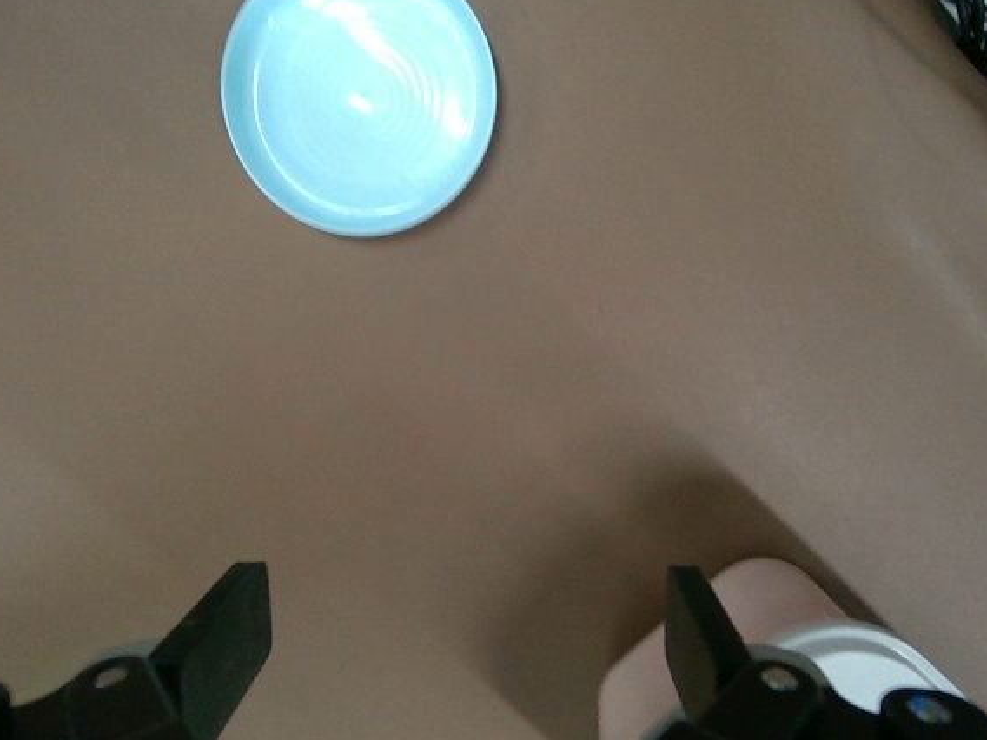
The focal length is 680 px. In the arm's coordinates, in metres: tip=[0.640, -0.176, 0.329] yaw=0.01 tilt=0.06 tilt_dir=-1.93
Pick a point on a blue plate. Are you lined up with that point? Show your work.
Blue plate: pixel (360, 89)
Where the gripper would land: (505, 367)
Error right in the picture ~ -0.095 m
Error up in the picture ~ 0.197 m
Picture right, in the arm's axes = (cos(yaw), sin(yaw)) = (cos(0.01), sin(0.01)) = (1.000, 0.010)
Picture up, in the arm's axes = (-sin(yaw), cos(yaw)) = (-0.010, 1.000)
Move = error right * picture right + error up * picture up = -0.095 * (1.000, 0.010) + 0.197 * (-0.010, 1.000) = (-0.097, 0.196) m
Goal = tip + move = (0.640, -0.176) + (-0.097, 0.196) = (0.543, 0.020) m
Length of the move = sqrt((-0.097)**2 + 0.196**2) = 0.219 m
Lined up (within 0.02 m)? 0.219 >= 0.02, so no
